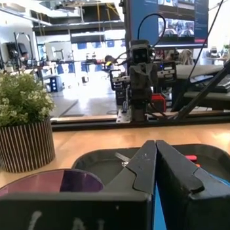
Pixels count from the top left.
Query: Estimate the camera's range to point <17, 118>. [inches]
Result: around 19.2 inches
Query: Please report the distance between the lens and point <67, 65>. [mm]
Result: around 5336 millimeters
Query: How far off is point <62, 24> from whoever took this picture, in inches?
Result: around 203.5 inches
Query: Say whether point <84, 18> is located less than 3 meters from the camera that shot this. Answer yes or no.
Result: no
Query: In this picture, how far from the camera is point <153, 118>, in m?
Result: around 0.781 meters
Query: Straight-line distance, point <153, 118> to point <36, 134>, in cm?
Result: around 41.9 centimeters
